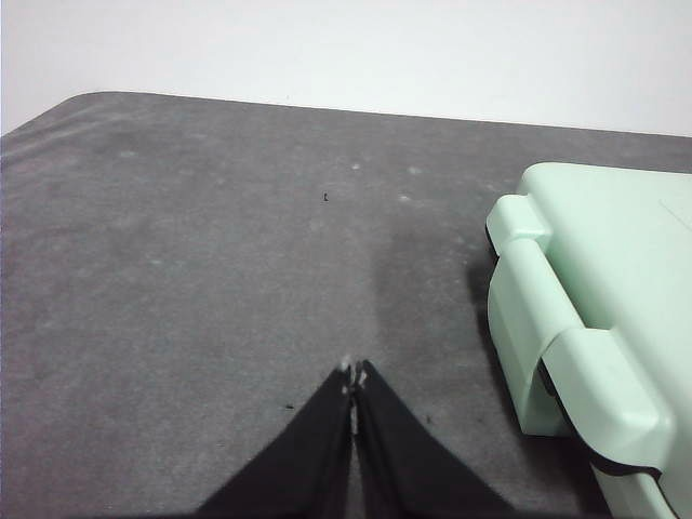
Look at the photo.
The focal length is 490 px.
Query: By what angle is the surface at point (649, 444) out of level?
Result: 80 degrees
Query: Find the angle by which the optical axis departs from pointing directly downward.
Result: 56 degrees
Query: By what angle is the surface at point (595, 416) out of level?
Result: 78 degrees
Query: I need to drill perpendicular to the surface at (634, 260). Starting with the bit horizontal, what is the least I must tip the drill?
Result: 89 degrees
